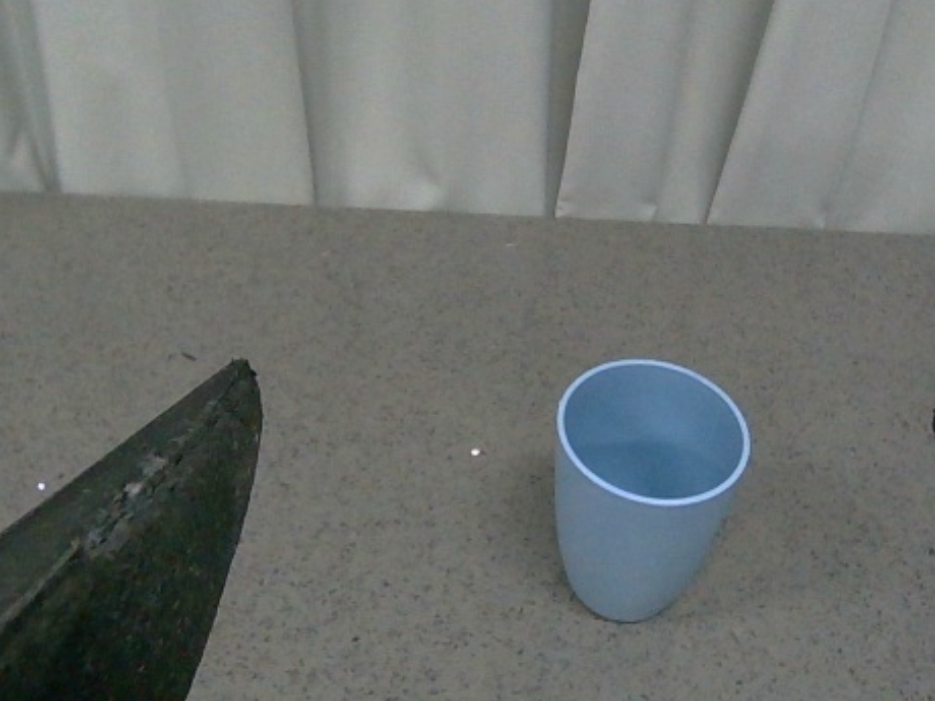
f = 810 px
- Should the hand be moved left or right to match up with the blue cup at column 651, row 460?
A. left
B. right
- B. right
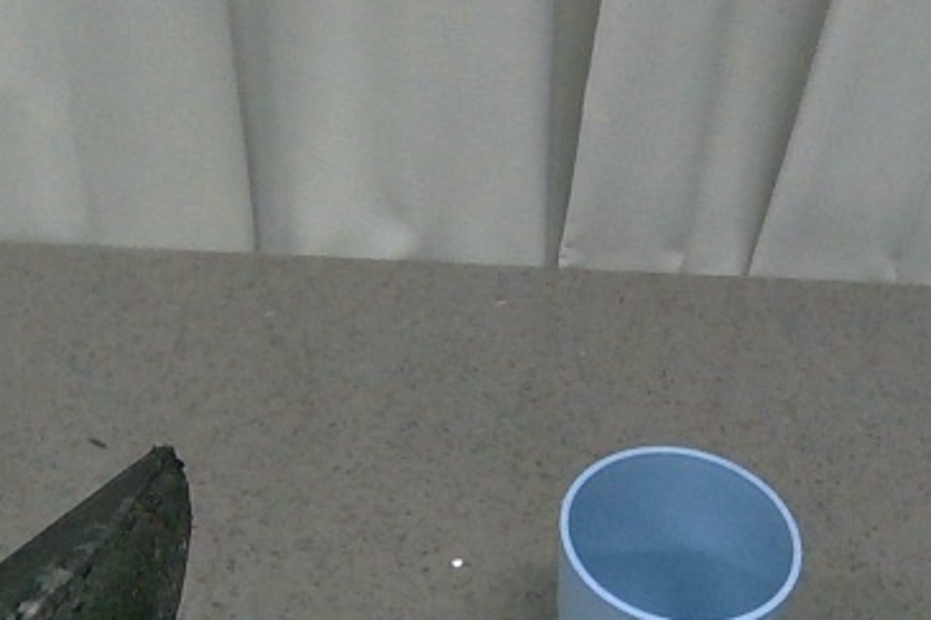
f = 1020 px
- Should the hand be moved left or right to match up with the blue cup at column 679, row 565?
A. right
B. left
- A. right
